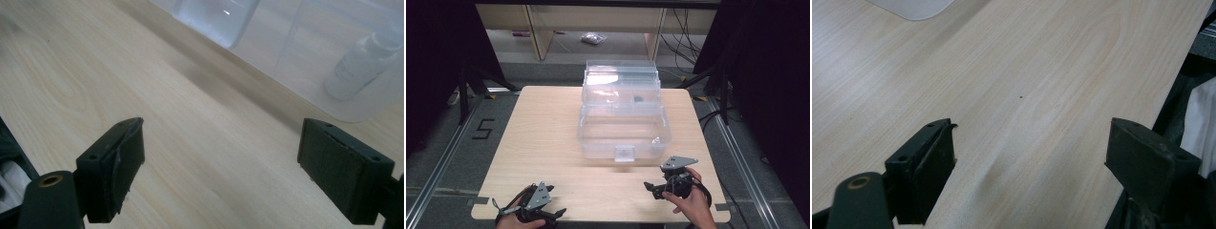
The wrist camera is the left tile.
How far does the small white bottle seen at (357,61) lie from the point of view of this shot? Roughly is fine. 6 in
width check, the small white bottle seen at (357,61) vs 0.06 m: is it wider no
